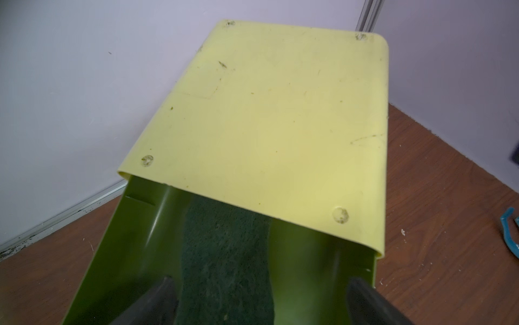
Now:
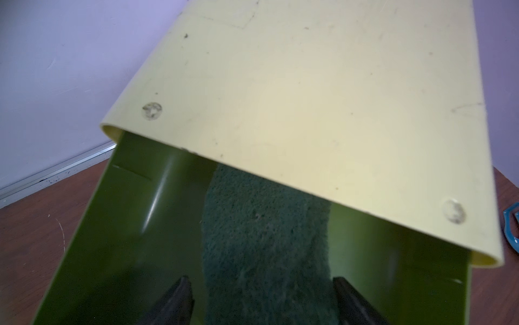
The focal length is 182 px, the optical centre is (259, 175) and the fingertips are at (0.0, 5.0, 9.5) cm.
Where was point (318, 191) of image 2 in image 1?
[247, 206]
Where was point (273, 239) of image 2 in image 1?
[228, 242]
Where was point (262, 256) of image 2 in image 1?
[220, 254]
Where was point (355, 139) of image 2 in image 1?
[278, 167]
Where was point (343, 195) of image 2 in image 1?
[263, 207]
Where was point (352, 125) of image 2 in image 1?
[277, 157]
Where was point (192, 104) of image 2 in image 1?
[172, 153]
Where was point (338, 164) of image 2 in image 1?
[264, 186]
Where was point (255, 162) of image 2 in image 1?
[208, 189]
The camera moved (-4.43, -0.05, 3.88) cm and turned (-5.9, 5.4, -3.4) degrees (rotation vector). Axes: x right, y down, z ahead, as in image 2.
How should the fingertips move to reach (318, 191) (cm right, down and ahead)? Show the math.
In image 1: (247, 206)
Lens distortion: small
With the camera's turn undone = (247, 206) rotated by (5.9, -5.4, 3.4) degrees = (229, 186)
Parallax in x = 229 - 318 = -89 px
Pixels from centre = 229 - 259 = -30 px
Depth = (focal length * move right - pixels from centre * move ahead) / parallax = (182 * (-4.43) - (-30) * 3.88) / (-89) = (-806.26 - (-116.4)) / (-89) = -689.86 / (-89) = 7.8 cm
Right of the camera = (x - centre x) * depth / focal length = (318 - 259) * 7.8 / 182 = 2.5 cm
Down from the camera = (y - centre y) * depth / focal length = (191 - 175) * 7.8 / 182 = 0.7 cm
From the fingertips = (right, down, depth) - fingertips = (2.5, 0.7, 7.8) - (0.0, 5.0, 9.5) = (2.5, -4.3, -1.7) cm
Between the fingers? no
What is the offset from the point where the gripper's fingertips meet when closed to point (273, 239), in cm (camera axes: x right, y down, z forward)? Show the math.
In image 1: (228, 242)
Lens distortion: small
With the camera's turn undone = (228, 242) rotated by (5.9, -5.4, 3.4) degrees = (208, 220)
Parallax in x = 208 - 273 = -65 px
Pixels from centre = 208 - 259 = -51 px
Depth = (focal length * move right - pixels from centre * move ahead) / parallax = (182 * (-4.43) - (-51) * 3.88) / (-65) = (-806.26 - (-197.88)) / (-65) = -608.38 / (-65) = 9.4 cm
Right of the camera: about 0.7 cm
Down from the camera: about 3.1 cm
From the fingertips = (right, down, depth) - fingertips = (0.7, 3.1, 9.4) - (0.0, 5.0, 9.5) = (0.7, -1.9, -0.1) cm
Between the fingers? no
